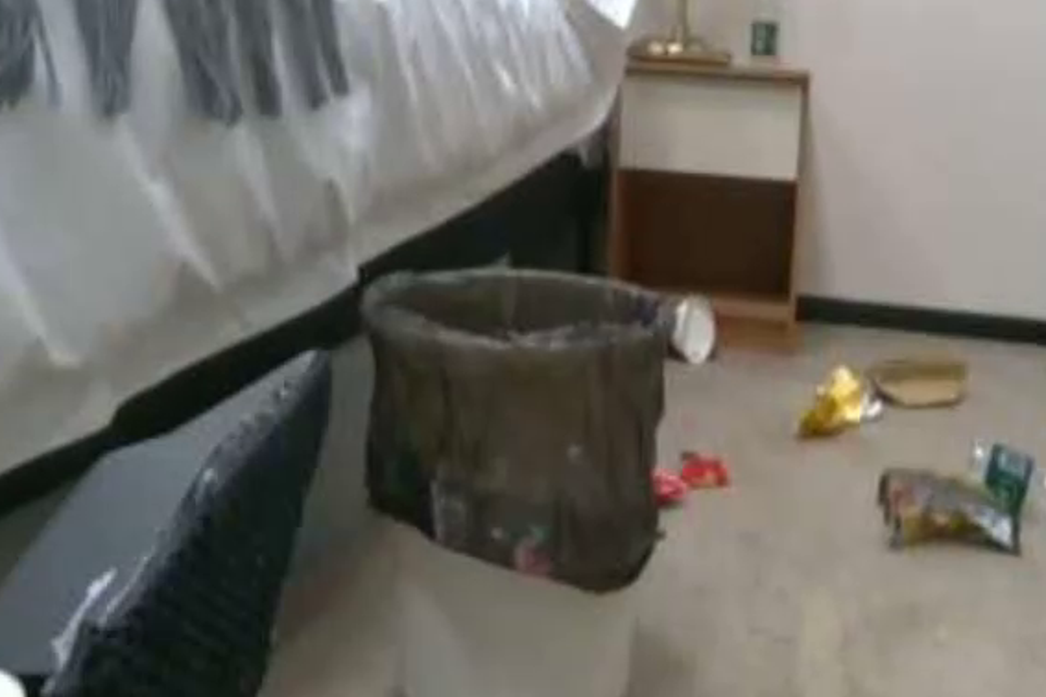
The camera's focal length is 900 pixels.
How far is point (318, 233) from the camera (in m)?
0.748
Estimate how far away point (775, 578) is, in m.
0.967
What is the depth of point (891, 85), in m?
1.888
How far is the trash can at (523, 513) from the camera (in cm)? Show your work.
Actual size ~ 19.9 cm
Endpoints: (384, 513), (657, 513)
Apparent size = 657 - 384 = 273 px
Depth = focal length * actual size / apparent size = 900 * 19.9 / 273 = 65.6 cm
